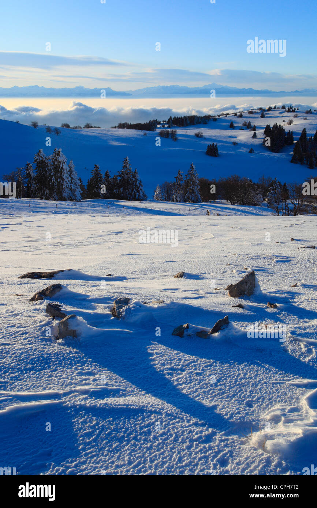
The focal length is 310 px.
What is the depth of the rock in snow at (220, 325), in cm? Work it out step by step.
Opposite edges: (210, 332), (228, 318)
Physical size ≈ 23.9 cm
Apparent size = √((228 - 210)² + (332 - 318)²) = 23 px
Depth = focal length · physical size / apparent size = 310 · 23.9 / 23 = 322.1 cm
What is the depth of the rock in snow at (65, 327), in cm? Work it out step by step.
Opposite edges: (73, 314), (73, 337)
Physical size ≈ 22.2 cm
Apparent size = 337 - 314 = 23 px
Depth = focal length · physical size / apparent size = 310 · 22.2 / 23 = 299.2 cm
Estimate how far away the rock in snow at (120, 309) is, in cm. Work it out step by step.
Opposite edges: (125, 297), (114, 317)
Physical size ≈ 26.6 cm
Apparent size = √((125 - 114)² + (317 - 297)²) = 23 px
Depth = focal length · physical size / apparent size = 310 · 26.6 / 23 = 358.5 cm
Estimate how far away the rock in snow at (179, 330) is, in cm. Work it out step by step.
Opposite edges: (187, 323), (178, 336)
Physical size ≈ 16.9 cm
Apparent size = √((187 - 178)² + (336 - 323)²) = 16 px
Depth = focal length · physical size / apparent size = 310 · 16.9 / 16 = 327.4 cm
